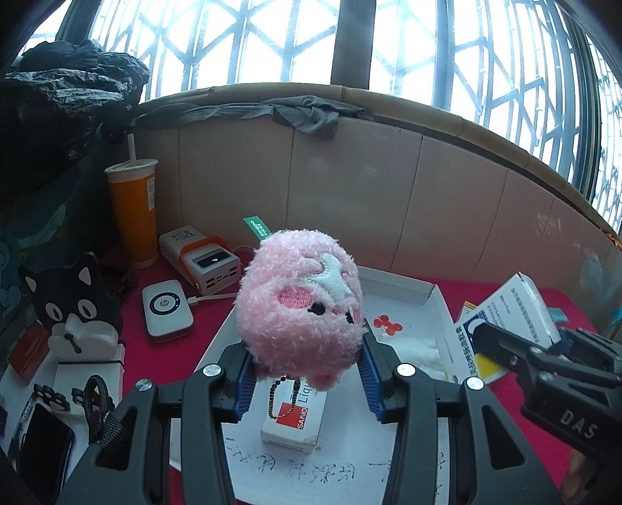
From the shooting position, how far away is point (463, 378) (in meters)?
0.119

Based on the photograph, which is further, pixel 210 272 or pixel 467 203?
pixel 467 203

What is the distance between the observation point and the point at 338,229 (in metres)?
0.393

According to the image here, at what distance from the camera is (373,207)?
37.0 cm

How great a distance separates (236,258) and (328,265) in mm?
250

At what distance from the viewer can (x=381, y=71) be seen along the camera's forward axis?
0.422 meters

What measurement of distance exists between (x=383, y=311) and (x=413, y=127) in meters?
0.306

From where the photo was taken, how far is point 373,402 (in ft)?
0.244

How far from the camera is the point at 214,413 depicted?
0.062 metres

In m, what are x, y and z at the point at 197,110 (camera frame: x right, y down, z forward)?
(-0.179, -0.244, 0.297)

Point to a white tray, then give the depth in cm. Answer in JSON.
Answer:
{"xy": [404, 288], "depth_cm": 34.1}

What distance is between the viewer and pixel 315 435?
0.146 m

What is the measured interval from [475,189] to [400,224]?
0.536 feet

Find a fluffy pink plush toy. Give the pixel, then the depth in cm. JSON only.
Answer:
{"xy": [299, 307], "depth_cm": 8.7}

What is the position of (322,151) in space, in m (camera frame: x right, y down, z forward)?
(0.021, -0.165, 0.332)

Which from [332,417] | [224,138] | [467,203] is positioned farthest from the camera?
[467,203]

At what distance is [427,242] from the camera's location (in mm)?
394

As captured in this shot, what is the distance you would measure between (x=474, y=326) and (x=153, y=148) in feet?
1.640

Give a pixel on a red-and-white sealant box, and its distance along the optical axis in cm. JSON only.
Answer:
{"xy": [296, 422], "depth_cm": 15.4}

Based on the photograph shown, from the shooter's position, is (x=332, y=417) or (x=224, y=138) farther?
(x=224, y=138)
